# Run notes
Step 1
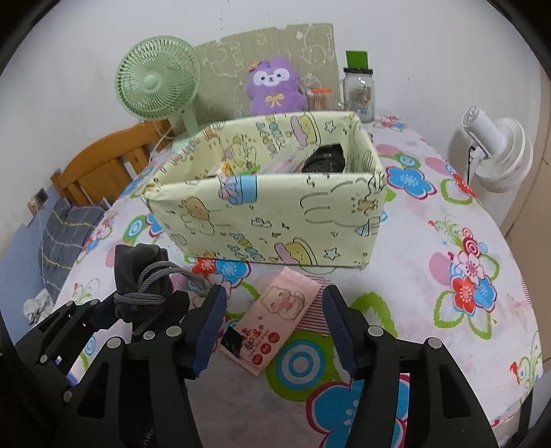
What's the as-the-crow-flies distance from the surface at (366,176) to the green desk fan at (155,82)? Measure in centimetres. 46.6 cm.
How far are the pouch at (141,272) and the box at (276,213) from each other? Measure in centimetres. 9.9 cm.
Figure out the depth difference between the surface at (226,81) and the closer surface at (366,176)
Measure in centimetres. 38.6 cm.
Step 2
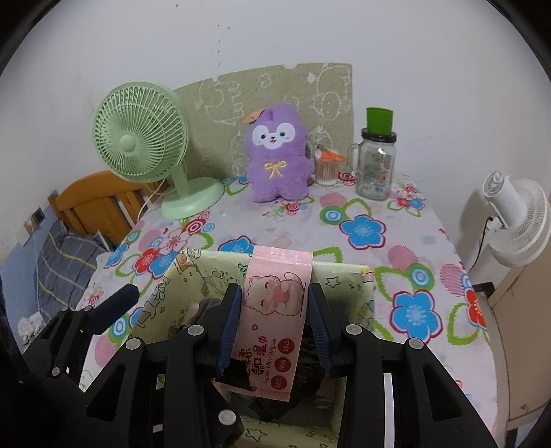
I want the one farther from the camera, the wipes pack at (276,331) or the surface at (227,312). The wipes pack at (276,331).
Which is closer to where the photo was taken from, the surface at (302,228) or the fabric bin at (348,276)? The fabric bin at (348,276).
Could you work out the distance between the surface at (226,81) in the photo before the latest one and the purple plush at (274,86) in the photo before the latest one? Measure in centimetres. 19.4 cm.
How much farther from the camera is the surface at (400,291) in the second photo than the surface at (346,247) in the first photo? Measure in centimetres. 8.4 cm.
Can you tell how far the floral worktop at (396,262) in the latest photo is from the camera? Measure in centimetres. 28.5 cm.
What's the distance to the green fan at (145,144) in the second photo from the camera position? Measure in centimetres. 30.3 cm.
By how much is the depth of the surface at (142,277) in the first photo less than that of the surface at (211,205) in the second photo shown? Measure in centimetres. 36.4 cm.
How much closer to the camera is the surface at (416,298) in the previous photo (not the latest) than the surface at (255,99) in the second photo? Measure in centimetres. 28.2 cm.
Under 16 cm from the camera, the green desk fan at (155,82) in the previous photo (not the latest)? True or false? False.
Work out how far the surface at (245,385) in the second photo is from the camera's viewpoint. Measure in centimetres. 10.3 cm.
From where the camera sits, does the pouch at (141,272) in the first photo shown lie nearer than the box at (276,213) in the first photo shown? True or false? True.
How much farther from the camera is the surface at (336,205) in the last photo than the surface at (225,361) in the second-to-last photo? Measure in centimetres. 26.4 cm.
